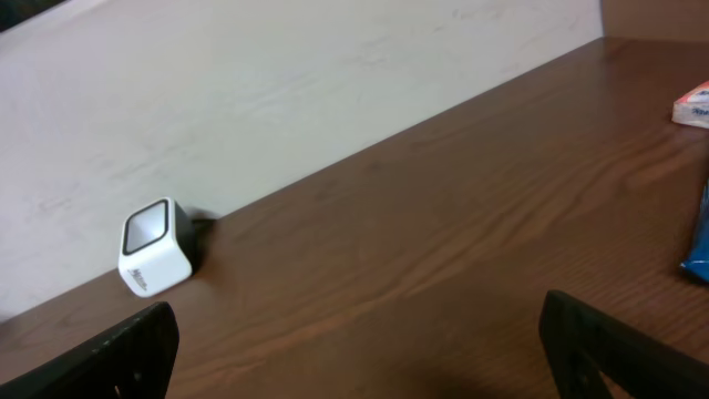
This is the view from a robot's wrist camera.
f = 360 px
Operator: depth check: the spot at <265, 110> beyond the spot at <161, 245>? Answer yes or no.
Robot: Yes
Operator: Find the depth of the spot at <407, 379>. I need it in m.
Robot: Approx. 0.259 m
Operator: Compare the depth of the spot at <182, 87> and the spot at <277, 261>. Which is farther?
Robot: The spot at <182, 87>
Operator: what is distance between the spot at <265, 110> and the spot at <277, 261>
I need it in m.
Robot: Approx. 0.249 m
Operator: Tell me if the spot at <246, 251> is beyond 0.8 m from the camera. Answer yes or no.
Robot: No
Operator: Say the depth of the spot at <281, 262>. I need it in m.
Robot: Approx. 0.445 m
